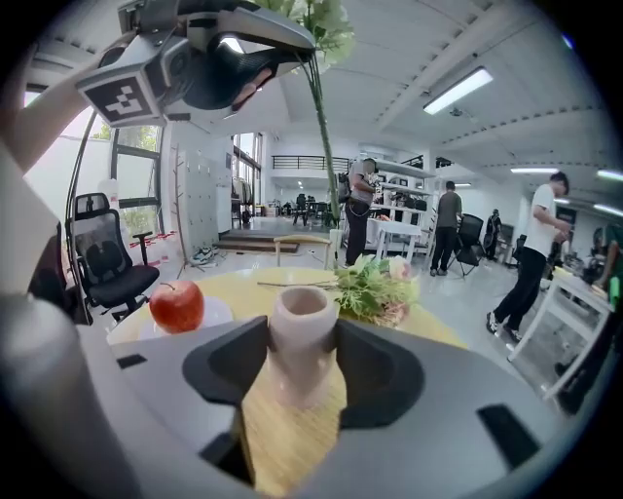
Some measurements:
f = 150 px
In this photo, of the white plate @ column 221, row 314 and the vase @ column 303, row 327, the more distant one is the white plate.
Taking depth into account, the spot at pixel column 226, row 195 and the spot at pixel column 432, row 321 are 3.8 metres apart.
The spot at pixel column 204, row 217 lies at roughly 2.5 metres from the camera.
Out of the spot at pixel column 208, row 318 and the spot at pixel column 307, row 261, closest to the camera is the spot at pixel column 208, row 318.
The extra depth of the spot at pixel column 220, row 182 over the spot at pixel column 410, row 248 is 1.0 metres.
